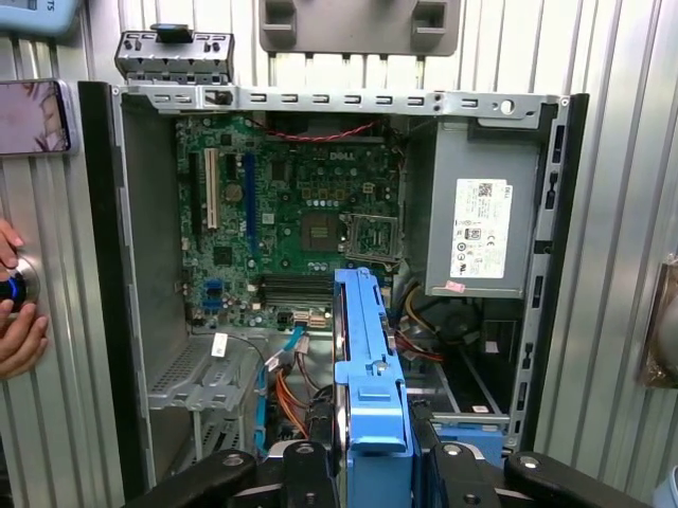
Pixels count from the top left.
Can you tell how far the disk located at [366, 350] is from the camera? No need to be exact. 0.17m
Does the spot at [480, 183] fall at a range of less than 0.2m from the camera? no
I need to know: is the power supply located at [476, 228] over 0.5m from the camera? no
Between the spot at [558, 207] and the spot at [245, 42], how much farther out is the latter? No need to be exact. 0.14m
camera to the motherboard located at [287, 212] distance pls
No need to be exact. 0.47m
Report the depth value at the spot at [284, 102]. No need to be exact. 0.29m
